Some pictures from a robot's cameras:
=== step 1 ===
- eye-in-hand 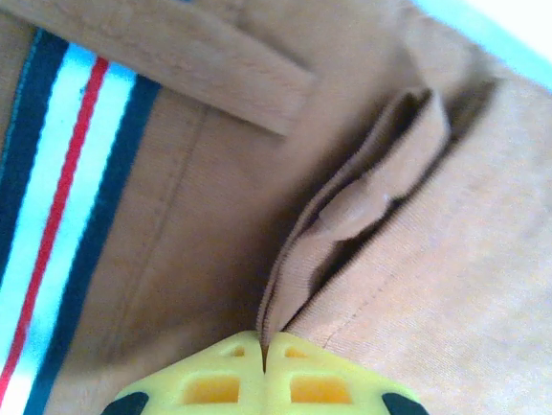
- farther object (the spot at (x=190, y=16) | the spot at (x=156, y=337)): The spot at (x=156, y=337).
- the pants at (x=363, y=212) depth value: 9.4 centimeters.
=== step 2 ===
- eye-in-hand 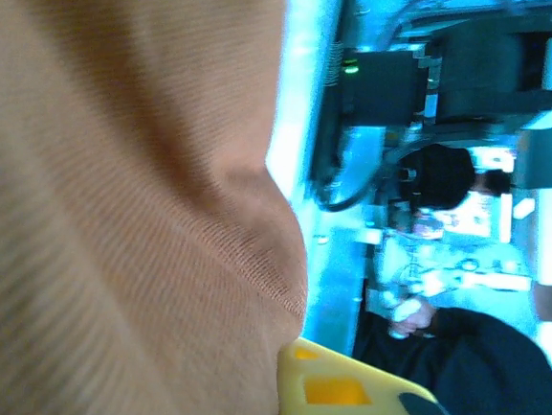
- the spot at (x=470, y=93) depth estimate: 26.9 centimeters.
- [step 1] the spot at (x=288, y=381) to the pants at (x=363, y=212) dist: 4.4 centimeters.
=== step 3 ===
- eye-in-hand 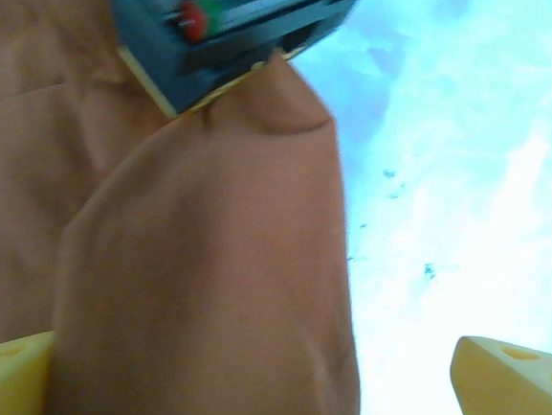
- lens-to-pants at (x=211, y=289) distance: 12.5 centimeters.
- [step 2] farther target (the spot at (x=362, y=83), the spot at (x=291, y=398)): The spot at (x=362, y=83).
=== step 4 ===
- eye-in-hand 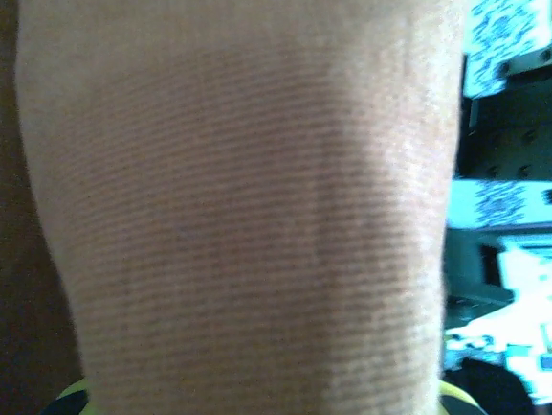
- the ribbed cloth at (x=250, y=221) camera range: 5.3 centimeters.
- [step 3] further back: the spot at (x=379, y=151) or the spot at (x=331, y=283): The spot at (x=379, y=151).
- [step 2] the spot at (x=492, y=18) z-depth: 26.6 centimeters.
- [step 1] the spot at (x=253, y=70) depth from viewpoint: 8.2 centimeters.
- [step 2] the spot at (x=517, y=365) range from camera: 83.5 centimeters.
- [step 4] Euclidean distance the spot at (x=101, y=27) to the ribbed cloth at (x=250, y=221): 4.3 centimeters.
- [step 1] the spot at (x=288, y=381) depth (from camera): 6.8 centimeters.
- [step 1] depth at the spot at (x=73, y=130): 7.7 centimeters.
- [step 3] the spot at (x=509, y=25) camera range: 18.0 centimeters.
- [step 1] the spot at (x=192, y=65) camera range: 7.8 centimeters.
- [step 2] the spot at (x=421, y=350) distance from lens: 90.9 centimeters.
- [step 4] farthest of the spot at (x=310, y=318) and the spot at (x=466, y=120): The spot at (x=466, y=120).
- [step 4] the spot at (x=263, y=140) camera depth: 5.4 centimeters.
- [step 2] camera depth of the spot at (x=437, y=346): 90.0 centimeters.
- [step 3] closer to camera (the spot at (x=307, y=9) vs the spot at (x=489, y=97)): The spot at (x=307, y=9).
